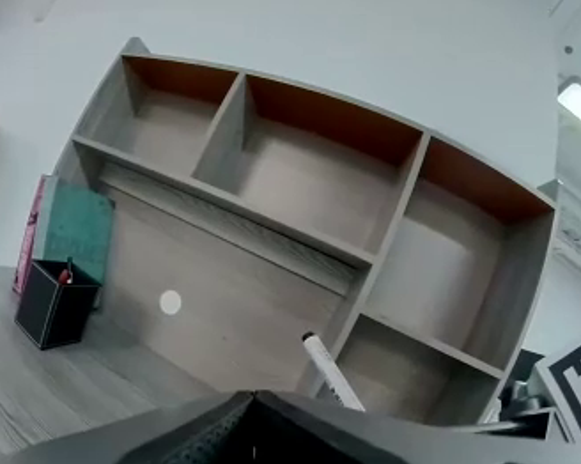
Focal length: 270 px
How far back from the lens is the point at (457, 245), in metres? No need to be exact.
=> Roughly 0.47 metres.
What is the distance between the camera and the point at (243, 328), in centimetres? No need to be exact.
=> About 47 centimetres from the camera.
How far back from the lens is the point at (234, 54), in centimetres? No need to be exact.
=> The depth is 58 centimetres.
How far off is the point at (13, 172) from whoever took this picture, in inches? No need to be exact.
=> About 23 inches from the camera.
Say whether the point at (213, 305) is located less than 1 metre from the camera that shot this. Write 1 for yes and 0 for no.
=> 1
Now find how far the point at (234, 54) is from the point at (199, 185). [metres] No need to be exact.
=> ~0.41 metres
